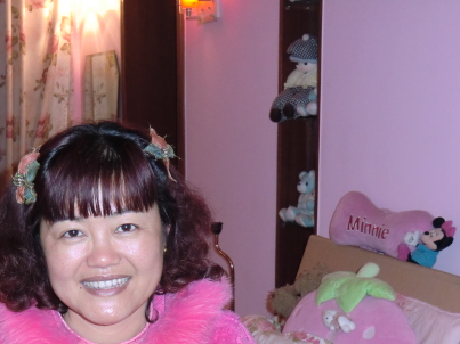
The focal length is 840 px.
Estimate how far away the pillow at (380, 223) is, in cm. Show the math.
Edges: (339, 200), (432, 227)
Physical size ≈ 26.4 cm
Apparent size = √((432 - 339)² + (227 - 200)²) = 97 px
Depth = focal length × physical size / apparent size = 840 × 26.4 / 97 = 228.6 cm
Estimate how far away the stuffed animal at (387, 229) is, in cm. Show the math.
Edges: (339, 200), (432, 227)
Physical size ≈ 26.4 cm
Apparent size = √((432 - 339)² + (227 - 200)²) = 97 px
Depth = focal length × physical size / apparent size = 840 × 26.4 / 97 = 228.6 cm
